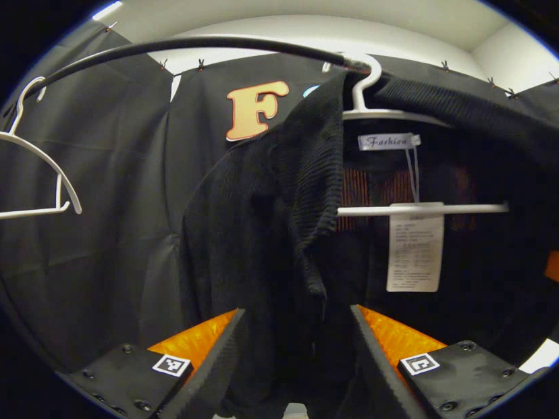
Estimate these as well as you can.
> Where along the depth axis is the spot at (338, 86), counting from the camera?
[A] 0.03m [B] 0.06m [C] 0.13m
C
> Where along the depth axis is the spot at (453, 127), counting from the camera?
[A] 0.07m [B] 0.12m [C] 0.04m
B
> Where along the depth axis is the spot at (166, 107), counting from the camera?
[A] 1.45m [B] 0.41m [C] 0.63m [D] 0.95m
D
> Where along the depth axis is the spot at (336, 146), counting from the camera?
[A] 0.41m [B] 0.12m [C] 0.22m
B
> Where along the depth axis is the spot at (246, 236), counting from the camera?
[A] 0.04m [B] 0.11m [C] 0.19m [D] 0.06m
C
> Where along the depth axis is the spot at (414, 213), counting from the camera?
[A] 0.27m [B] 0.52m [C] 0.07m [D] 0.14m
D
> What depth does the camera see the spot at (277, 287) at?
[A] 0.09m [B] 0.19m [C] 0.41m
B
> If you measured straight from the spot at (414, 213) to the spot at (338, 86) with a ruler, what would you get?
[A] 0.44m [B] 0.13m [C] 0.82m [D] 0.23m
B
